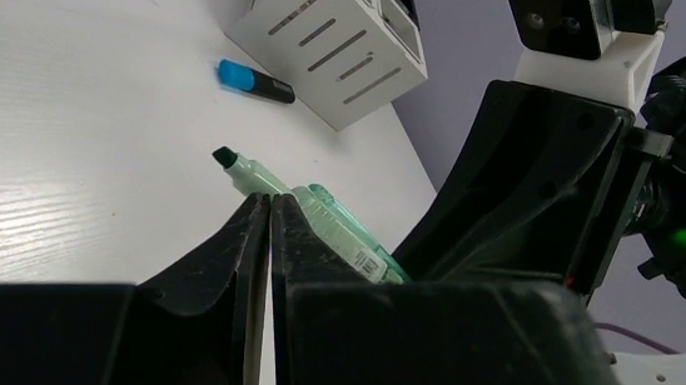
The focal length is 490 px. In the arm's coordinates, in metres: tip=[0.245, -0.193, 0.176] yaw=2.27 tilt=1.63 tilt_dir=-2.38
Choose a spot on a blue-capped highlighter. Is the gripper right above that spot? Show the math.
Blue-capped highlighter: pixel (237, 75)
Going straight down, the gripper lands at: (27, 353)
Gap right in the picture ~ 0.089 m
Gap up in the picture ~ 0.281 m
Picture right, in the arm's axes = (cos(yaw), sin(yaw)) = (cos(2.27), sin(2.27)) = (-0.644, 0.765)
Picture up, in the arm's axes = (-sin(yaw), cos(yaw)) = (-0.765, -0.644)
Move = gap right * picture right + gap up * picture up = 0.089 * (-0.644, 0.765) + 0.281 * (-0.765, -0.644) = (-0.272, -0.113) m
Goal = tip + move = (0.245, -0.193) + (-0.272, -0.113) = (-0.027, -0.306) m
Distance to move = sqrt((-0.272)**2 + (-0.113)**2) = 0.295 m
Lined up (within 0.02 m)? 0.295 >= 0.02, so no
